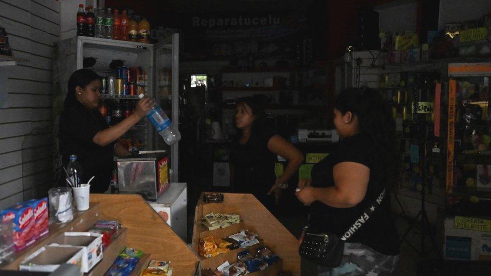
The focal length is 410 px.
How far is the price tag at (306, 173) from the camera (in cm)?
584.8
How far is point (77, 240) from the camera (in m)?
1.726
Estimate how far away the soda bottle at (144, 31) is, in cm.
476.2
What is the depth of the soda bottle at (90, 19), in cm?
436.3
